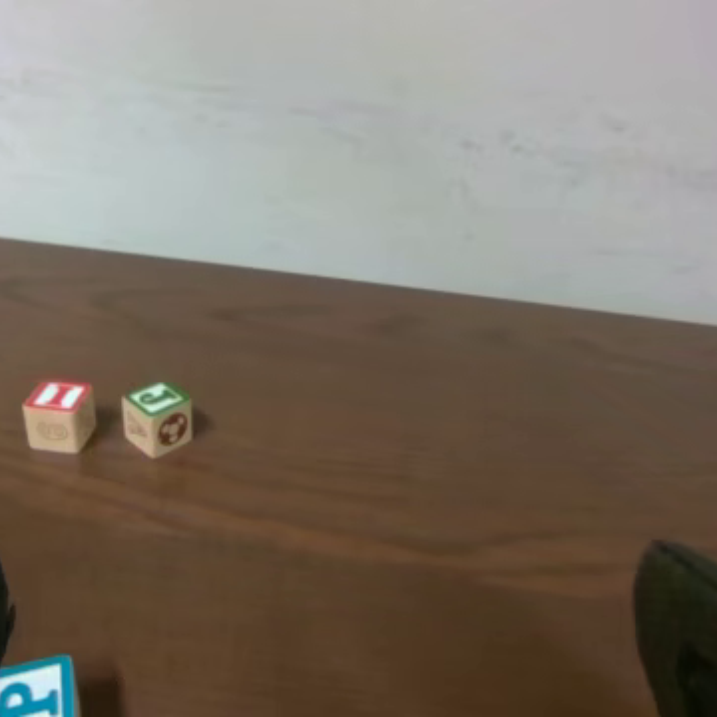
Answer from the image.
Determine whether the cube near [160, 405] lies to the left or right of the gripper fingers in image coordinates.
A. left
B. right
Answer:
A.
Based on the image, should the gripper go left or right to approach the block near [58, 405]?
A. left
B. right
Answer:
A.
